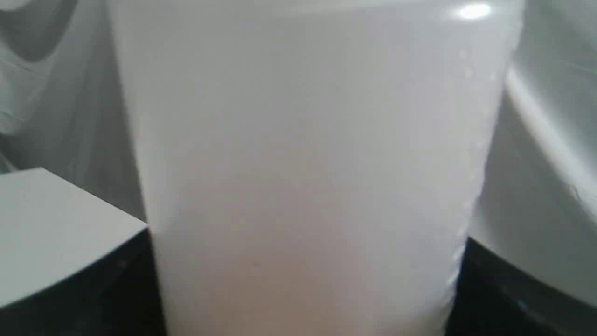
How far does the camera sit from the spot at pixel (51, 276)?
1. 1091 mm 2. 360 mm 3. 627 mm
3
